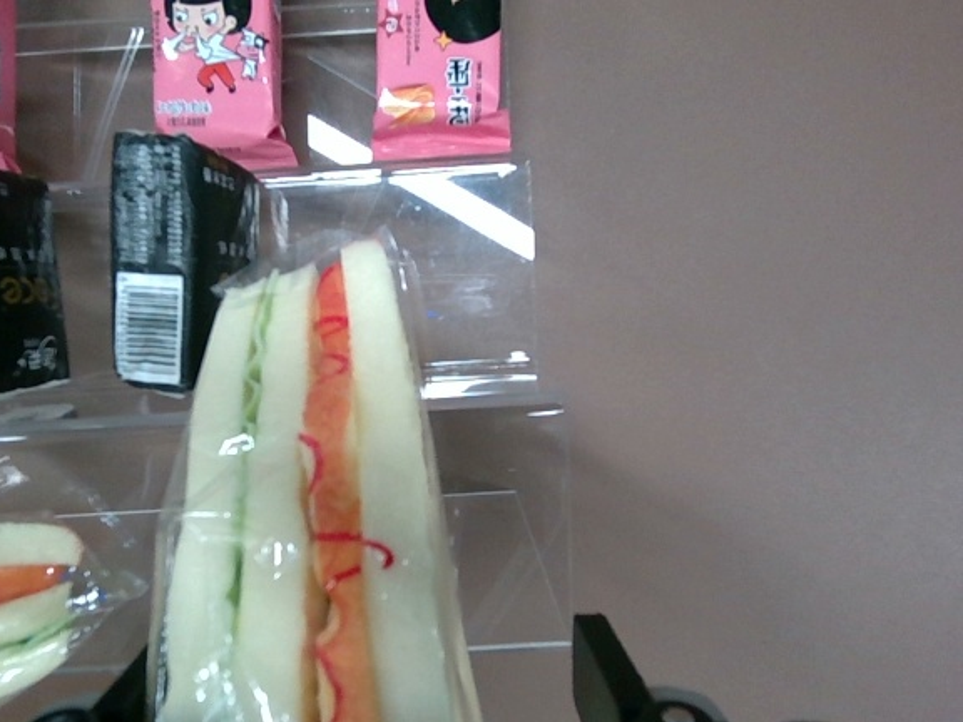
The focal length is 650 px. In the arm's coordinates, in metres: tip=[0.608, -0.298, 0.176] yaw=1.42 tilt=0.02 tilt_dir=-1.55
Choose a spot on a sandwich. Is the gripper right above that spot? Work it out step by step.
Sandwich: at (310, 550)
Going straight down, the gripper lands at: (394, 623)
Error right in the picture ~ -0.013 m
Error up in the picture ~ 0.028 m
Picture right, in the arm's axes = (cos(yaw), sin(yaw)) = (cos(1.42), sin(1.42)) = (0.150, 0.989)
Picture up, in the arm's axes = (-sin(yaw), cos(yaw)) = (-0.989, 0.150)
Move = error right * picture right + error up * picture up = -0.013 * (0.150, 0.989) + 0.028 * (-0.989, 0.150) = (-0.030, -0.009) m
Target = tip + move = (0.608, -0.298) + (-0.030, -0.009) = (0.578, -0.307) m
Length of the move = sqrt((-0.030)**2 + (-0.009)**2) = 0.031 m
Lined up (within 0.02 m)? 0.031 >= 0.02, so no
